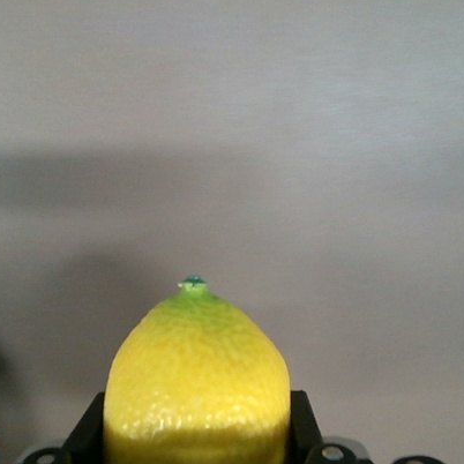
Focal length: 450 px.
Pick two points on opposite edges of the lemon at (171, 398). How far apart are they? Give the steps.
Physical size ~ 5.4 cm
Edges: (105, 398), (289, 398)
Size in pixels = 289 - 105 = 184 px
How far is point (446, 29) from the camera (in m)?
0.233
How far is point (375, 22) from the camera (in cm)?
23.1
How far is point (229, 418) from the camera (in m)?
0.117
